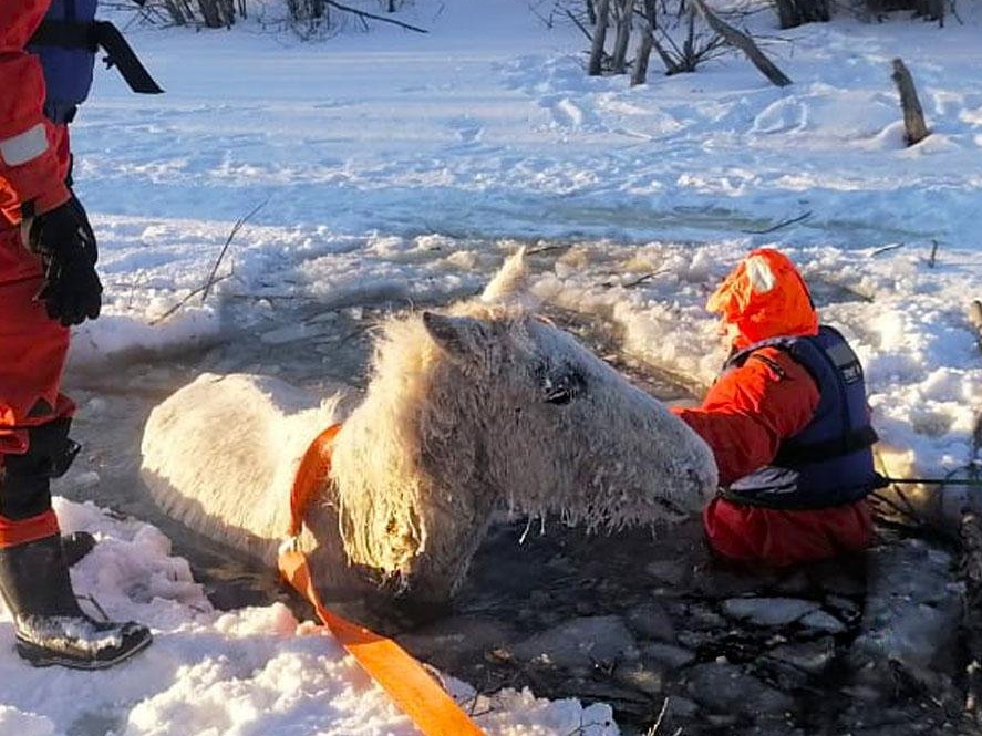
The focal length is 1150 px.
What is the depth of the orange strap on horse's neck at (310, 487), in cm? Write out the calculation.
Edges: (334, 423), (293, 538)
Real size ~ 40.7 cm
Apparent size = sqrt((334 - 293)**2 + (538 - 423)**2) = 122 px
Distance = focal length * real size / apparent size = 1150 * 40.7 / 122 = 383.6 cm
